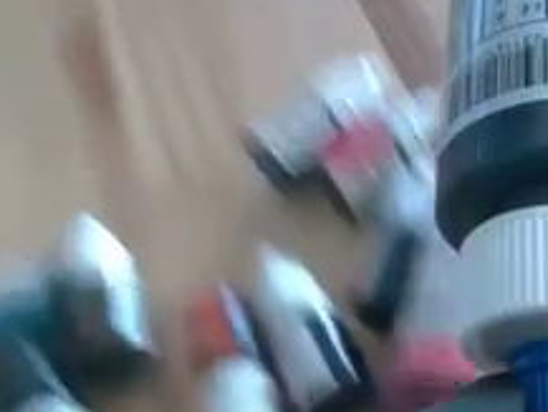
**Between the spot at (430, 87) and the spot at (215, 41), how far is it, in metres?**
0.085

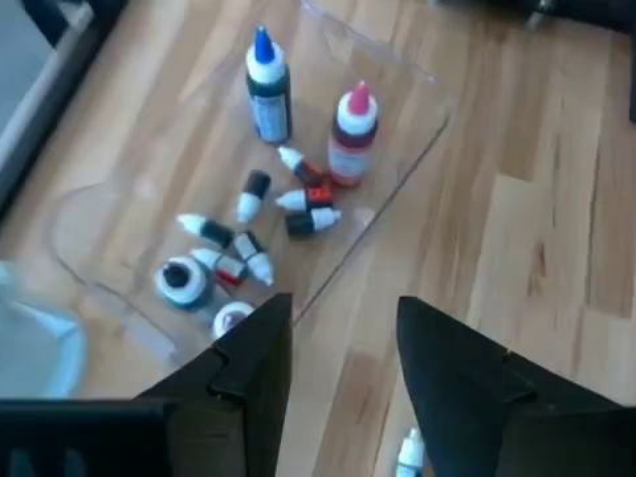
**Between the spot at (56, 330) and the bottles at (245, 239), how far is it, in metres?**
0.162

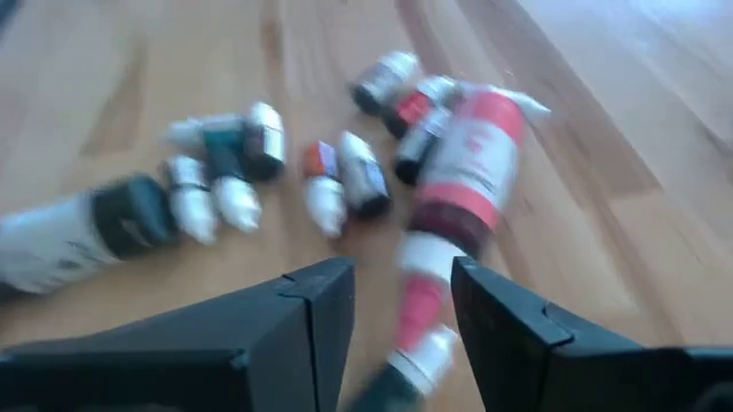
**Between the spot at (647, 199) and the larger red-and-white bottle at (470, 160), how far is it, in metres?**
0.096

